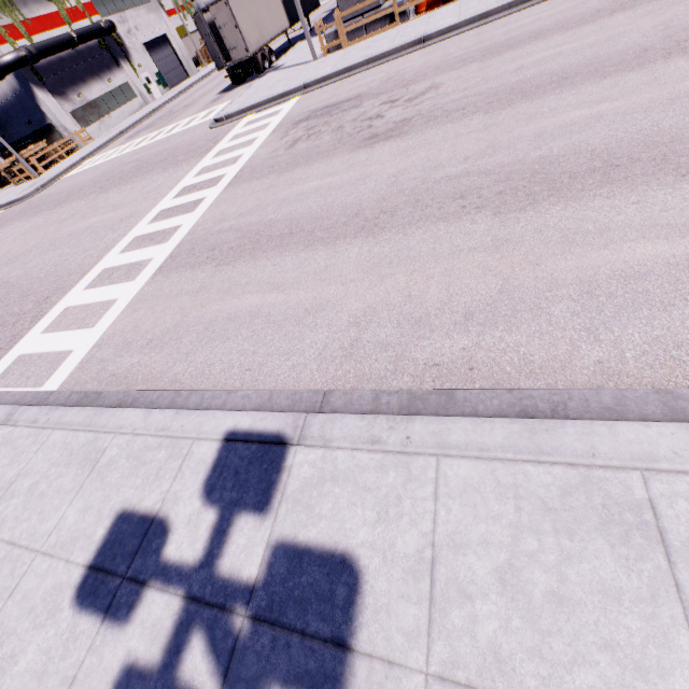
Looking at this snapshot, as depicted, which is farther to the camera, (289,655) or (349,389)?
(349,389)

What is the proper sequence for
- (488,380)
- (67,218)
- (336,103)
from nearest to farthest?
(488,380), (336,103), (67,218)

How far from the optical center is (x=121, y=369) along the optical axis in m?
5.50

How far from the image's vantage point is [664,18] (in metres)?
7.05

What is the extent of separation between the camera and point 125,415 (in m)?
4.25

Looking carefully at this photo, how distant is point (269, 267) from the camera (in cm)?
599

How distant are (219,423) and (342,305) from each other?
2142 mm

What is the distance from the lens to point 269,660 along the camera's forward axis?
86.3 inches

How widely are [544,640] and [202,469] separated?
9.46 feet

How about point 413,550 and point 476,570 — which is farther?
point 413,550

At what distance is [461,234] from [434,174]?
6.59 ft

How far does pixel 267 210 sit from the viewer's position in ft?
25.2

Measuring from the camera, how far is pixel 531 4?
1109cm

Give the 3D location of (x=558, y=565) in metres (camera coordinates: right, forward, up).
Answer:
(1.25, 2.02, -1.29)

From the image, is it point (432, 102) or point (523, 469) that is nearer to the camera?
point (523, 469)

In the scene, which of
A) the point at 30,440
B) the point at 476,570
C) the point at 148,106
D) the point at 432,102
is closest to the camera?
the point at 476,570

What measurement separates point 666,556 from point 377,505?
1671mm

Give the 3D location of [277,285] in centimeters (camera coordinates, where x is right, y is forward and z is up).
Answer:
(-108, 552, 94)

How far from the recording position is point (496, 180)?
17.5 ft

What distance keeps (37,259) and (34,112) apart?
30591 millimetres

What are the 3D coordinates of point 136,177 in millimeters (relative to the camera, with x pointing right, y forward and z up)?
(-9212, 15234, 7403)

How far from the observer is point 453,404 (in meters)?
3.10

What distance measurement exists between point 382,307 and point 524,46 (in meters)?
9.43
